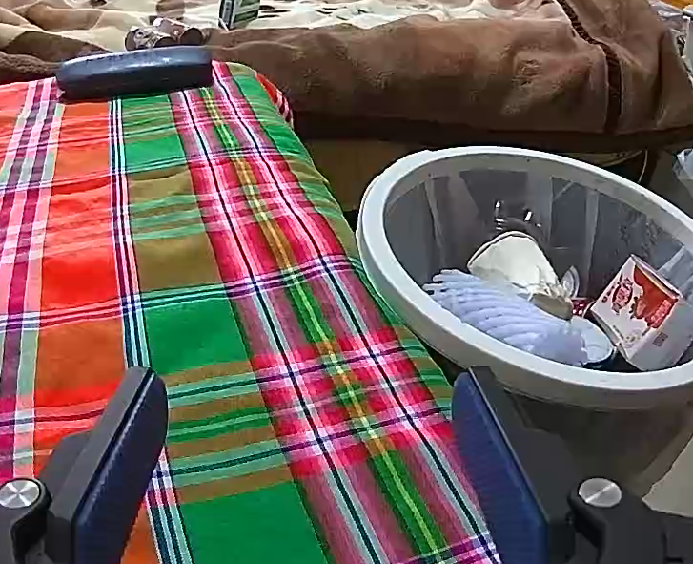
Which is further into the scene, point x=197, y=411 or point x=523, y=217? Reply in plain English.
Point x=523, y=217.
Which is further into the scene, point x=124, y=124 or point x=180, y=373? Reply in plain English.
Point x=124, y=124.
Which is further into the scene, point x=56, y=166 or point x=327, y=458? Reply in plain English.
Point x=56, y=166.
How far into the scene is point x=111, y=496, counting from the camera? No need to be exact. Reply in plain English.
Roughly 3 inches from the viewpoint.
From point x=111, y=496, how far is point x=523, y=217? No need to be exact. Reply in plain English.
They're about 16 inches apart.
